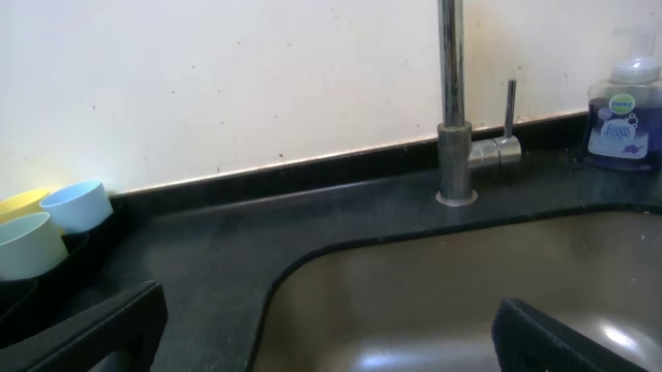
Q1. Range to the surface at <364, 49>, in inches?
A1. 17.5 inches

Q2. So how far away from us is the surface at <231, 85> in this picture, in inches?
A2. 18.5 inches

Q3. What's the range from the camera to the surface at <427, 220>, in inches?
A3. 15.4 inches

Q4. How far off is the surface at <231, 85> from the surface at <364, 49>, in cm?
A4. 18.9 centimetres

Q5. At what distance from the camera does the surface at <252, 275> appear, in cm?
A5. 36.3 centimetres

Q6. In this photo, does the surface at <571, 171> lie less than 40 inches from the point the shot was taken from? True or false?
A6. true

